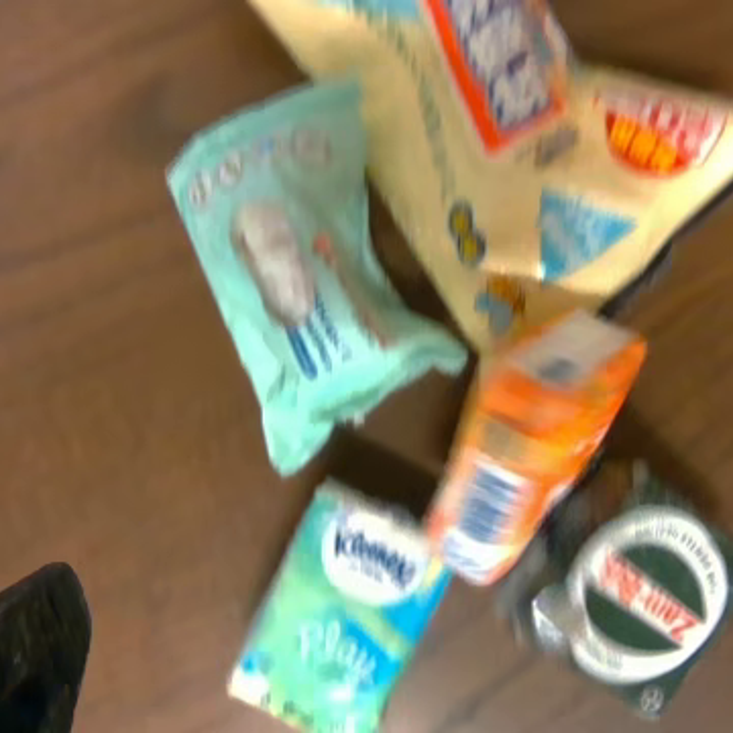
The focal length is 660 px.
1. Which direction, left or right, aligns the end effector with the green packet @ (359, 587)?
Left.
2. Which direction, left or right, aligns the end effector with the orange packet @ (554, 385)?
Right.
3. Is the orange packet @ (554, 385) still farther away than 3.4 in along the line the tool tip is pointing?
No.
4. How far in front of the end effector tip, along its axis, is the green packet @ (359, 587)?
Roughly 0.093 m.
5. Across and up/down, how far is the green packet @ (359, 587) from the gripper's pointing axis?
Left 0.016 m, down 0.084 m.
